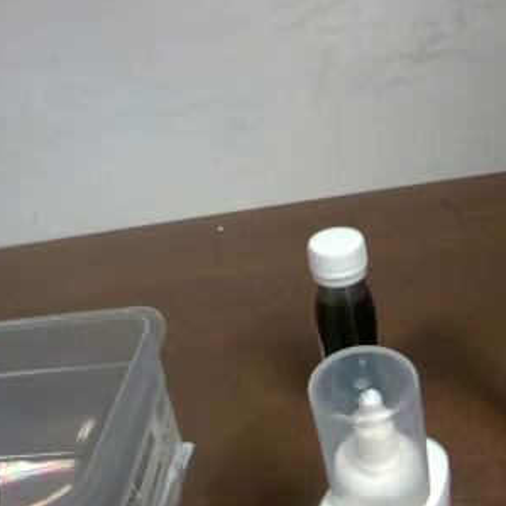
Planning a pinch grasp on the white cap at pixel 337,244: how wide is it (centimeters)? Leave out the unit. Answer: 3.0
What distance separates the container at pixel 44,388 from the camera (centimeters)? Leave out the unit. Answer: 32.0
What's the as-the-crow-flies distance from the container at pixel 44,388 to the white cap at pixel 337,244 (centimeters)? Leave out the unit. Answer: 18.9
